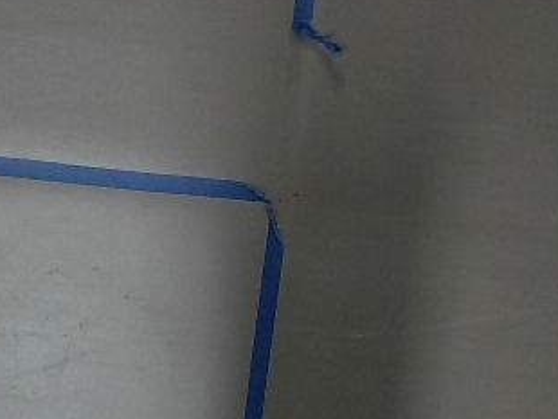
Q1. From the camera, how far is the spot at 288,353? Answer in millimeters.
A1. Around 463 mm

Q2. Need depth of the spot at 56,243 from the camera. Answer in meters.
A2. Around 0.445 m

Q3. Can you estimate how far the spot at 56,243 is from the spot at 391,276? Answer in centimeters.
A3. Around 18.3 cm

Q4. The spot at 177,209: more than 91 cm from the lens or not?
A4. No

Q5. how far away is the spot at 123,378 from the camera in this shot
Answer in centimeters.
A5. Around 45.8 cm

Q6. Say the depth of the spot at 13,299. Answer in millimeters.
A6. Around 447 mm

